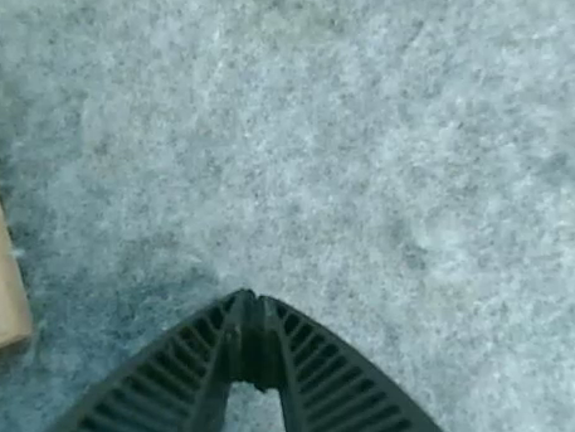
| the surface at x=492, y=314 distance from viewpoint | 13.1 cm |
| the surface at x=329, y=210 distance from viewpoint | 13.8 cm |
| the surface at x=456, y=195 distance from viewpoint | 13.5 cm |
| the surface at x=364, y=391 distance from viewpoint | 9.5 cm |
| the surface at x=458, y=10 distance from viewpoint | 14.1 cm |
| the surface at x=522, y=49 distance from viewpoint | 13.7 cm |
